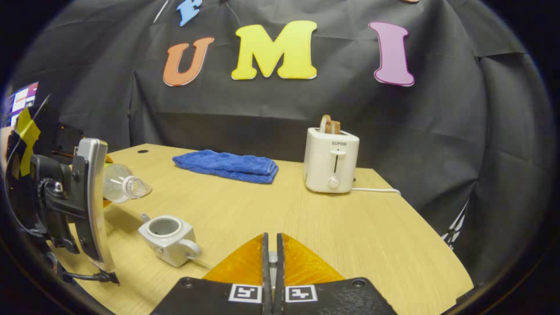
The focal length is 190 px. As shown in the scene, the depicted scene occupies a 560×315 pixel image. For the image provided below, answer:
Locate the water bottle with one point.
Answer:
(125,188)

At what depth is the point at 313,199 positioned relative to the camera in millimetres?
437

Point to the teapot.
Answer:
(169, 230)

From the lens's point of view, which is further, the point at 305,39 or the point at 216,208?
the point at 305,39

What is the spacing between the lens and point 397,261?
19.7cm

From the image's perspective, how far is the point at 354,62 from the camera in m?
0.531

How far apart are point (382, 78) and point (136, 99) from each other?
49.07 inches

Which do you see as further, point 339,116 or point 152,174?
point 339,116

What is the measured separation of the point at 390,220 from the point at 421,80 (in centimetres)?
55.7

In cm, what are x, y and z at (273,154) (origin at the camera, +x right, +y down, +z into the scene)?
(-2.4, -1.3, 72.2)

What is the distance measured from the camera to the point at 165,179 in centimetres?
46.1

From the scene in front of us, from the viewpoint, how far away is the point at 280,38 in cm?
58.8

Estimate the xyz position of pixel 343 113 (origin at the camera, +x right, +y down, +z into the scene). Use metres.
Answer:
(0.223, -0.171, 0.604)

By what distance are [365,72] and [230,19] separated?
68.3 centimetres

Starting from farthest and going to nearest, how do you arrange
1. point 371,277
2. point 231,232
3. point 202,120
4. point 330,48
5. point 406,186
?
point 202,120 → point 406,186 → point 330,48 → point 231,232 → point 371,277

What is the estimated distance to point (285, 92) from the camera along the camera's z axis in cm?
64.4

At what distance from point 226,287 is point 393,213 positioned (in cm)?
41.1

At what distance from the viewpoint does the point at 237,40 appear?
63.9 cm

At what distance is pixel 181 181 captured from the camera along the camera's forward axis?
1.511 ft
